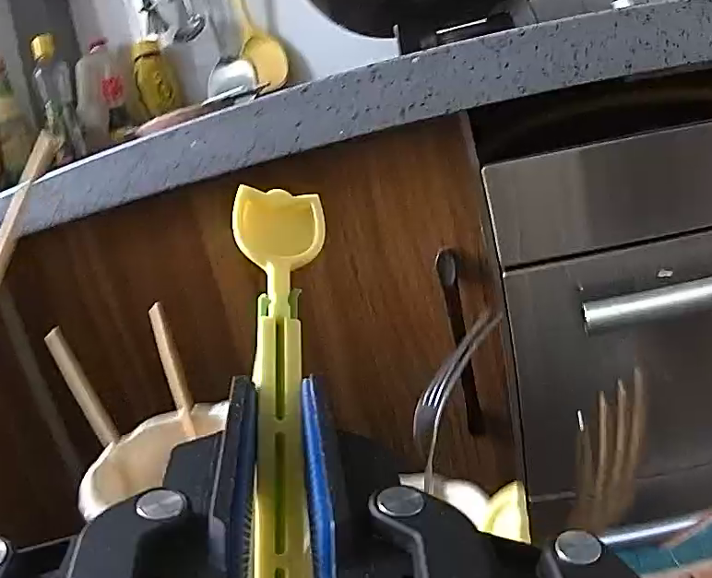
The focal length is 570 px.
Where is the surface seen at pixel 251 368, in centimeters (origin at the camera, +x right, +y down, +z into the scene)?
(-8.7, 6.7, 47.1)

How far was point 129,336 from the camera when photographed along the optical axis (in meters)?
0.489

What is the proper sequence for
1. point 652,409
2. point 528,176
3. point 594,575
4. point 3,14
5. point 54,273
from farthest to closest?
point 3,14, point 54,273, point 652,409, point 528,176, point 594,575

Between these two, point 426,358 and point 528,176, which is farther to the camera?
point 426,358

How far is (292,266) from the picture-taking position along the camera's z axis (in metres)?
0.147

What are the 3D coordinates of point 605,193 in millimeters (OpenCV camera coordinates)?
(176, -64, 366)

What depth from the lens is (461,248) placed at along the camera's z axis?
0.400 meters

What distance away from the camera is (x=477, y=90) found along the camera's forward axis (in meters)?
0.335

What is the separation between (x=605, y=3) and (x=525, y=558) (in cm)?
94.9

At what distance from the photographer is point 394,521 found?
7.8 centimetres

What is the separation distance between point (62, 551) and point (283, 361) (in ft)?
0.223

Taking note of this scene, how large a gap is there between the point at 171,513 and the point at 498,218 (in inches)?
13.67

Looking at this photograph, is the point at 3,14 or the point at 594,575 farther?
the point at 3,14

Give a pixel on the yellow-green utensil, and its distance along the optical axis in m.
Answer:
(278, 465), 0.113 m

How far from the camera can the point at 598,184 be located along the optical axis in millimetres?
365

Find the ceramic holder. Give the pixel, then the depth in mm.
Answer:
[143,465], 230 mm

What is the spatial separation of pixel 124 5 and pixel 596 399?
1026 millimetres

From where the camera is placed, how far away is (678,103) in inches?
15.17

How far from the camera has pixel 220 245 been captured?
1.436 feet
